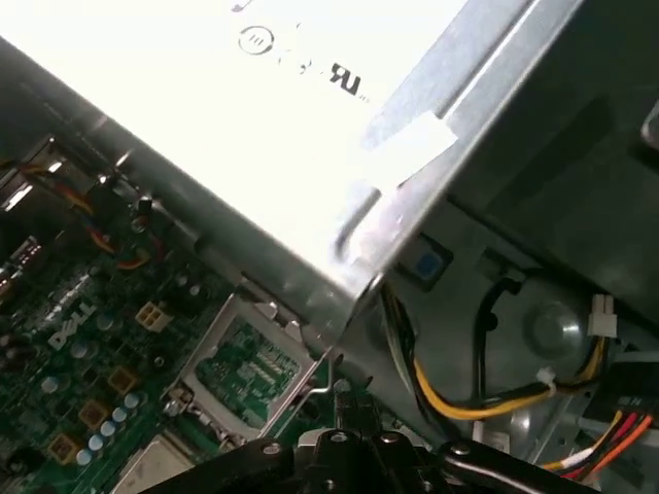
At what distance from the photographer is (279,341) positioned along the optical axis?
0.17 m

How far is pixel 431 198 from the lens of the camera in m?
0.06

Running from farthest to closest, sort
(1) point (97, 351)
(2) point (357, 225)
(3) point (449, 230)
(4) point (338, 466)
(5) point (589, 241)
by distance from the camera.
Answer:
(3) point (449, 230)
(1) point (97, 351)
(5) point (589, 241)
(4) point (338, 466)
(2) point (357, 225)

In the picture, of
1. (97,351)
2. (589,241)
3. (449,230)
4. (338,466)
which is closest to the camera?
(338,466)

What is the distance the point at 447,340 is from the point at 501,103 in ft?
0.53

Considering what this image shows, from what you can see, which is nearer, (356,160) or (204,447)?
(356,160)

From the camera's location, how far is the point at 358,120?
66 millimetres

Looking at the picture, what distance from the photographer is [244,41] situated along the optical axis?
70 mm

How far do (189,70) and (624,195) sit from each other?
5.75 inches

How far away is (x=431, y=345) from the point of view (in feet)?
0.68

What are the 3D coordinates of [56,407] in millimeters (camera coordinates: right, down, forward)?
(-127, 72, 186)

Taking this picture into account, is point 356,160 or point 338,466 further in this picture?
point 338,466

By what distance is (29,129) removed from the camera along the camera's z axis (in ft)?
0.55

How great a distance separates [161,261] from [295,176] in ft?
0.54

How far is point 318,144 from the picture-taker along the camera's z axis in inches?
2.54

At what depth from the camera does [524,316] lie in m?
0.21

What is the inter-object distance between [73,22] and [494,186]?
168 millimetres

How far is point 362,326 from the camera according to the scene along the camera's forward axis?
207 millimetres

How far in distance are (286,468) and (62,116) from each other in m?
0.16

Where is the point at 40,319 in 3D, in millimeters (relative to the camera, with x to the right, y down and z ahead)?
(-142, 33, 197)

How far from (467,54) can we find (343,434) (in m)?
0.10

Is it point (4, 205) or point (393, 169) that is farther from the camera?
point (4, 205)

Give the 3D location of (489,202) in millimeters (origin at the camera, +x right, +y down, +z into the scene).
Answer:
(79, -25, 201)
